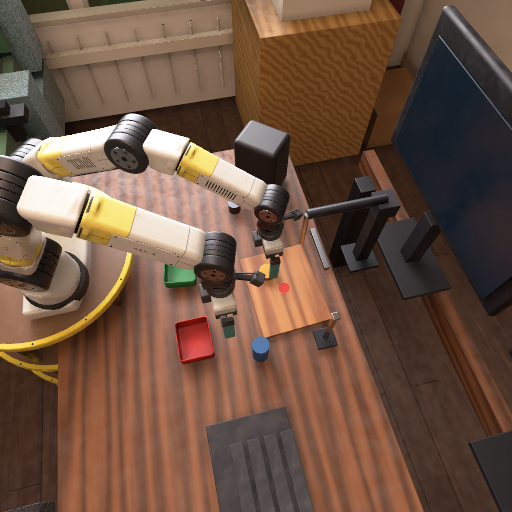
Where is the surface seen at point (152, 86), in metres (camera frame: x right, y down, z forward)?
(-0.671, -1.100, 2.589)

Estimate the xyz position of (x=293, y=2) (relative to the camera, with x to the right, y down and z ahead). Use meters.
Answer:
(0.162, -1.093, 1.721)

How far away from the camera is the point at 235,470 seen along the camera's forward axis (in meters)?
1.01

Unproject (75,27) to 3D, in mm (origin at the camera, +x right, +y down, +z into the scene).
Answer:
(-984, -1246, 2176)

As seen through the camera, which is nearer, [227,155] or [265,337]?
[265,337]

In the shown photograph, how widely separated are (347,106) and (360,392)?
63.42 inches

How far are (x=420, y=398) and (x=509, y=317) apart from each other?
2.215 feet

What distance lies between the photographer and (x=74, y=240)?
3.853 feet

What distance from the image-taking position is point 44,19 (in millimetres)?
2112

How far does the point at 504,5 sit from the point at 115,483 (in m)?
2.70

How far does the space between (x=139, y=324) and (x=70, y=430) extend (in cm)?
33.1

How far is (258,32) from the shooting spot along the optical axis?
1745 mm

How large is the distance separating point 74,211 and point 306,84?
1.68m

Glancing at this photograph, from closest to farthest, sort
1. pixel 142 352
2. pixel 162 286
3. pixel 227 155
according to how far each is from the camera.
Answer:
pixel 142 352, pixel 162 286, pixel 227 155

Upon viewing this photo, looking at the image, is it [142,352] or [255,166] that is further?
[255,166]

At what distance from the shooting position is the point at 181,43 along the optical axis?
2350mm

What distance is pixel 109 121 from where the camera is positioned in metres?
2.76

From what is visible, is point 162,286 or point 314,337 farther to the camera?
point 162,286

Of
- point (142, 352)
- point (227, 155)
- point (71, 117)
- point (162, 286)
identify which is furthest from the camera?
point (71, 117)

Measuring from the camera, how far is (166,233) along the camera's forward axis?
26.18 inches

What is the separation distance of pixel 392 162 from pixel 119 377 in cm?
214.8

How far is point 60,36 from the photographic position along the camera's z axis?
2197mm

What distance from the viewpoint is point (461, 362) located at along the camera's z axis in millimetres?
1289
